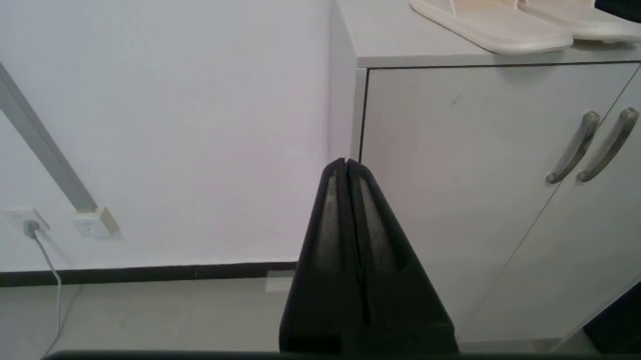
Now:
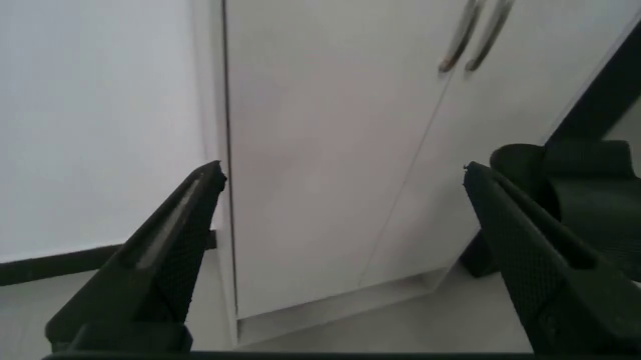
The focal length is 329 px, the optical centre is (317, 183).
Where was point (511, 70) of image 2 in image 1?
[636, 174]
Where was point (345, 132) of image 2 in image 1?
[452, 224]
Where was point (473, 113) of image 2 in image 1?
[588, 210]
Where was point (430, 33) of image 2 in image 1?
[538, 155]
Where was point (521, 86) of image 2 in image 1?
out of view
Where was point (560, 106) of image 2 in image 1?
out of view
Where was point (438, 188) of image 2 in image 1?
[546, 269]
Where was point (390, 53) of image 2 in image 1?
[497, 171]
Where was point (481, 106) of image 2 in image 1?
[598, 204]
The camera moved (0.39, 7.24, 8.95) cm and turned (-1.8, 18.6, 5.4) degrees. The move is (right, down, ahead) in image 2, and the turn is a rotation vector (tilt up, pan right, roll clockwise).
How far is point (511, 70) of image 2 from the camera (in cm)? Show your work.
In image 1: (636, 174)
Lens distortion: small
With the camera's turn undone = (636, 174) rotated by (1.8, -18.6, -5.4) degrees = (473, 147)
Shift in y = 147 - 70 = 77 px
Pixels from centre = 147 - 183 = -36 px
Depth = (focal length * move down - pixels from centre * move ahead) / shift = (329 * 7.24 - (-36) * 8.95) / 77 = (2381.96 - (-322.2)) / 77 = 2704.16 / 77 = 35.1 cm
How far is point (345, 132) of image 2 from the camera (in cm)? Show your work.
In image 1: (452, 224)
Lens distortion: small
With the camera's turn undone = (452, 224) rotated by (1.8, -18.6, -5.4) degrees = (341, 204)
Shift in y = 204 - 132 = 72 px
Pixels from centre = 204 - 183 = 21 px
Depth = (focal length * move down - pixels from centre * move ahead) / shift = (329 * 7.24 - 21 * 8.95) / 72 = (2381.96 - 187.95) / 72 = 2194.01 / 72 = 30.5 cm
